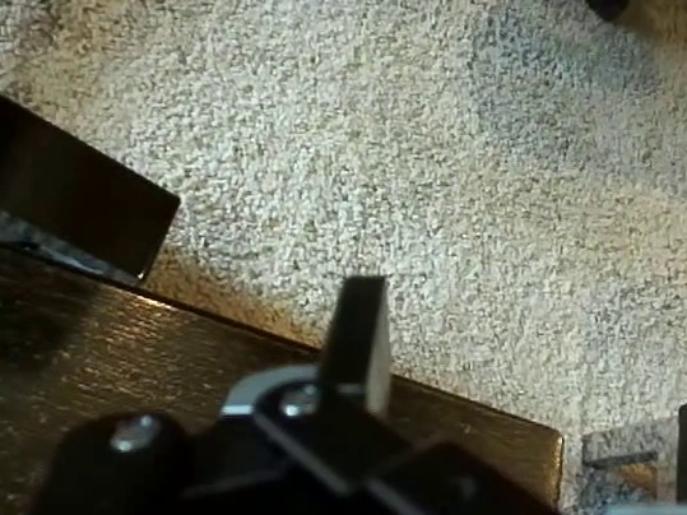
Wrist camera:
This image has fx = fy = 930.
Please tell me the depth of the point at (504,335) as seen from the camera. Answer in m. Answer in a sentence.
In this image, the depth of the point at (504,335) is roughly 0.953 m.
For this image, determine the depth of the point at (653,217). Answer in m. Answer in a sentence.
The z-distance from the camera to the point at (653,217) is 1.103 m.
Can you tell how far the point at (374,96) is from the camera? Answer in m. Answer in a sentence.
From where the picture was taken, the point at (374,96) is about 0.977 m away.
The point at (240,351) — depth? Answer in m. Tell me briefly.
The point at (240,351) sits 0.384 m from the camera.
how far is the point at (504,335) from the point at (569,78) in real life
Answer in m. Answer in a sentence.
The vector from the point at (569,78) to the point at (504,335) has a length of 0.357 m.
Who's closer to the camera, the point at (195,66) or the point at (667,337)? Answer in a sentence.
Measured from the camera, the closer of the point at (195,66) and the point at (667,337) is the point at (195,66).
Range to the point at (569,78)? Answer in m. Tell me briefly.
The point at (569,78) sits 1.111 m from the camera.
